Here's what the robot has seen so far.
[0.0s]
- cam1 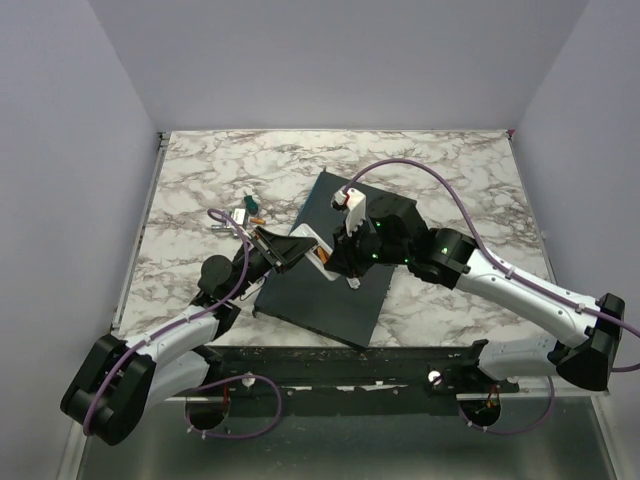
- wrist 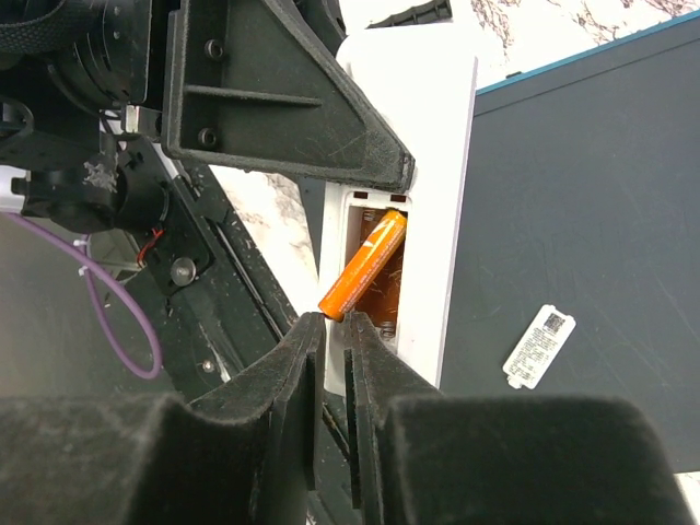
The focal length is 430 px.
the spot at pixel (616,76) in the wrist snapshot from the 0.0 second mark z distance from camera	11.8 inches
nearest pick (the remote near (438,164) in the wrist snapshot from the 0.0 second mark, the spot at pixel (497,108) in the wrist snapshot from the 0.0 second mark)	The remote near (438,164) in the wrist snapshot from the 0.0 second mark
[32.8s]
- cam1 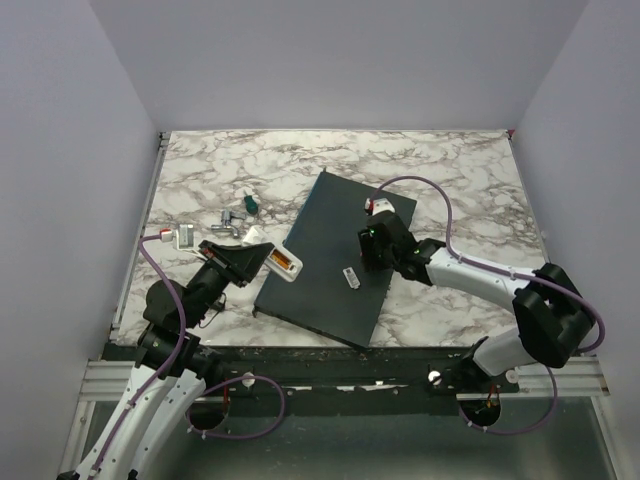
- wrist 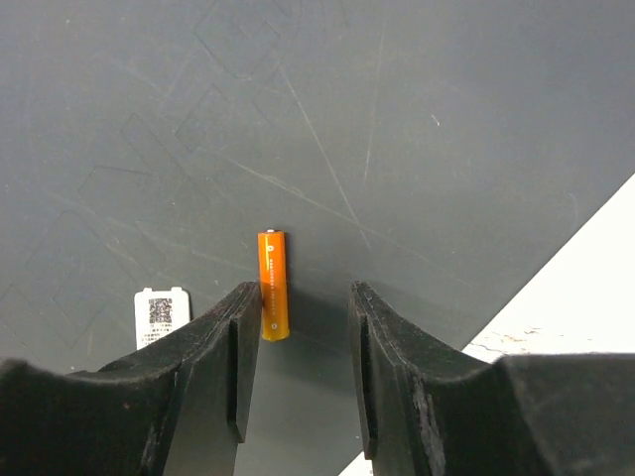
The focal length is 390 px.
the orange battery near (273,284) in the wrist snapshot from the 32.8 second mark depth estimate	6.1 inches
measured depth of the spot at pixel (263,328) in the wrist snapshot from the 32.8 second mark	6.3 inches
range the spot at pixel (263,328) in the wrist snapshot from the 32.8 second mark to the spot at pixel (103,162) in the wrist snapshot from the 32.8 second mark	3.8 inches
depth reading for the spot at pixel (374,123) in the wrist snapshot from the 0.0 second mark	5.2 inches
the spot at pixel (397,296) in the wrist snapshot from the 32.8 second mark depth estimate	6.2 inches
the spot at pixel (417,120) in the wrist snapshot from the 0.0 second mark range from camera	5.4 inches
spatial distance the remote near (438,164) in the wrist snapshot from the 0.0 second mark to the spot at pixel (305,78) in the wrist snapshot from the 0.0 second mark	2.0 inches
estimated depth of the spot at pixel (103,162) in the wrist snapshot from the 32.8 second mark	6.3 inches
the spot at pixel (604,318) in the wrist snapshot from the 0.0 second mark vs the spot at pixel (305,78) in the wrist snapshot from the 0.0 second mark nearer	The spot at pixel (305,78) in the wrist snapshot from the 0.0 second mark
